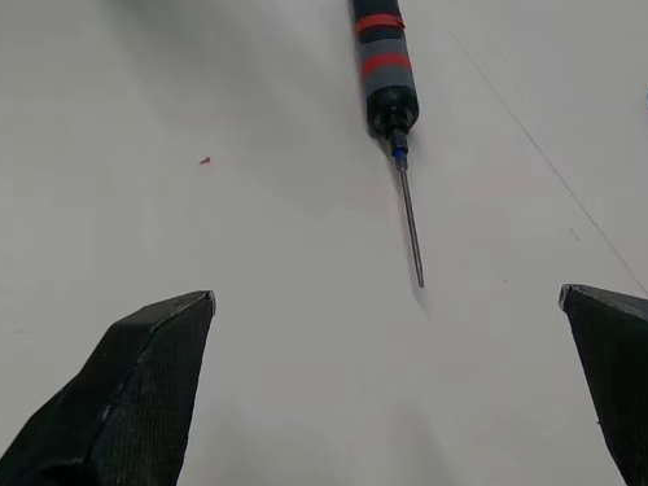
the surface at (149,474) camera distance	70 mm
estimated depth of the surface at (206,296)	102 mm
viewer distance to the surface at (410,423)	225 mm
the surface at (366,143) camera depth	318 mm
sensor-to-surface at (366,208) distance	289 mm
distance from the surface at (149,474) to the surface at (366,208)	230 mm
the surface at (519,99) depth value	388 mm
